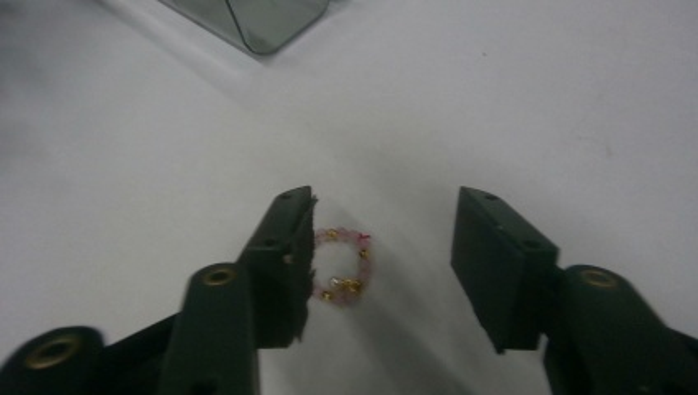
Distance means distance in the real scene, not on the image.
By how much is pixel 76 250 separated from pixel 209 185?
0.057 meters

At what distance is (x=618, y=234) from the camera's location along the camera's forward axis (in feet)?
0.396

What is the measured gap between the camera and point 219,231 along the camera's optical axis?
0.451 feet

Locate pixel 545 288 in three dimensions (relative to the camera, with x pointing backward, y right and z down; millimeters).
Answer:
(-67, 37, 17)

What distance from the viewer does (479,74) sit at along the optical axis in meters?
0.163

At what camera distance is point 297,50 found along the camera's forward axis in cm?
18.4

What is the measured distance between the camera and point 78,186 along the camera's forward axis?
0.156 m

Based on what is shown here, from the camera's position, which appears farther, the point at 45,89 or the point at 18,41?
the point at 18,41

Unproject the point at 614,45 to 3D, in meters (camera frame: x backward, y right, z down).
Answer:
(-0.163, 0.123, -0.070)

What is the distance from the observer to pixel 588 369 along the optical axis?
1.90 inches

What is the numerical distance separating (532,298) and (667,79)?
14.7 centimetres

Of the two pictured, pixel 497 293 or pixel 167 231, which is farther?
pixel 167 231

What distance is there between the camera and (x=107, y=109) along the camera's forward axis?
178mm

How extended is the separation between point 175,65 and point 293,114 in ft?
0.259

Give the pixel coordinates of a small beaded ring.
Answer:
[343, 265]

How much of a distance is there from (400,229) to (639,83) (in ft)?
0.402

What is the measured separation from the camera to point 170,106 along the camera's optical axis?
0.174 m

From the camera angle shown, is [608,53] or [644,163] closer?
[644,163]
